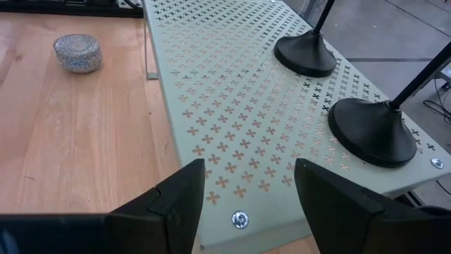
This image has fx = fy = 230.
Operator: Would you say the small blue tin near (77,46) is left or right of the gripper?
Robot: left
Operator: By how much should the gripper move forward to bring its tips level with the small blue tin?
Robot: around 271 millimeters
